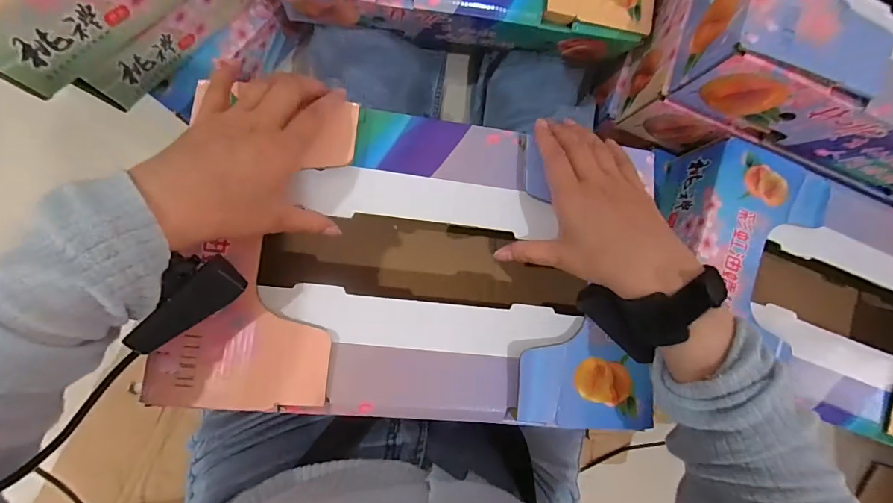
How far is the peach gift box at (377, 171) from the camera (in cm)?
38.1
